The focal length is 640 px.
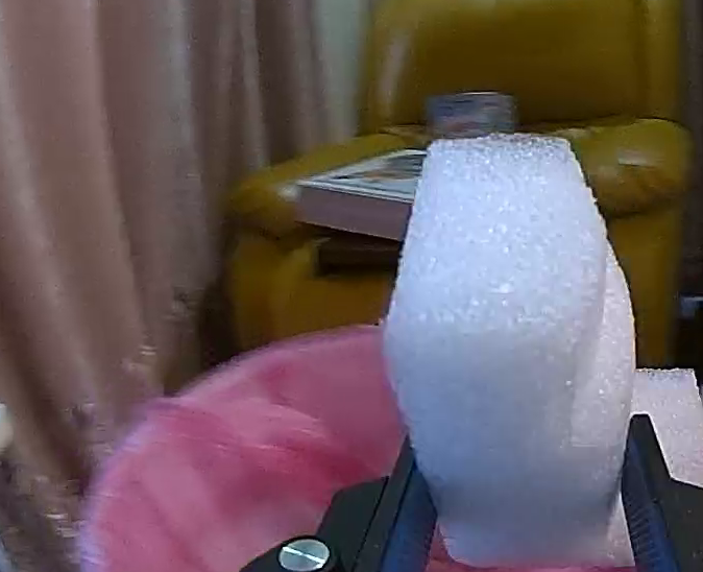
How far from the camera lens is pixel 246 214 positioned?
131.8 centimetres

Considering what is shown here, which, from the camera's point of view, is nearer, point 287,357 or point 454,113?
point 287,357

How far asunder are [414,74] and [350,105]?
0.227 m

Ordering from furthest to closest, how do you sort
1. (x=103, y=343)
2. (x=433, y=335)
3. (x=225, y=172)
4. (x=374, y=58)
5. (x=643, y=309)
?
(x=374, y=58)
(x=225, y=172)
(x=103, y=343)
(x=643, y=309)
(x=433, y=335)

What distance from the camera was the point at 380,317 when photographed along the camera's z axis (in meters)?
1.088

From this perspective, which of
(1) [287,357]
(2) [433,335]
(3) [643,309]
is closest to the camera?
(2) [433,335]

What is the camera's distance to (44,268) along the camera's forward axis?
0.963m

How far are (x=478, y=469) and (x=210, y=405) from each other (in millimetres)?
285

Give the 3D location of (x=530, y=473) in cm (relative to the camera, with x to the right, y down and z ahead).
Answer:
(2.6, 2.9, 9.3)

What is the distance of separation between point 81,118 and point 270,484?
0.884 meters

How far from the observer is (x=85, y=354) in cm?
106.4

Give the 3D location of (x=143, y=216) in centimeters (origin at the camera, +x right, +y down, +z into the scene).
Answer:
(-42.7, -13.4, 124.7)

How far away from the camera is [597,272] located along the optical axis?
0.084 m

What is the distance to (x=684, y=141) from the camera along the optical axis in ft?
3.743

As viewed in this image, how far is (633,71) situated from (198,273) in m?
1.109

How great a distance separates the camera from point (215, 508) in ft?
1.174

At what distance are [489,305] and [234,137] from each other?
1479 millimetres

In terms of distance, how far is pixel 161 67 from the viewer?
1238mm

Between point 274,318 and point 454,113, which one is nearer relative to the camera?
point 274,318

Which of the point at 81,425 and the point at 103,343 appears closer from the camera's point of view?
the point at 81,425

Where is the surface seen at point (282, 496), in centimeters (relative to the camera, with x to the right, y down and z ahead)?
(-4.8, 12.7, 38.2)

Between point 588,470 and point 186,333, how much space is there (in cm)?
135.7

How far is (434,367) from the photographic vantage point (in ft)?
0.277
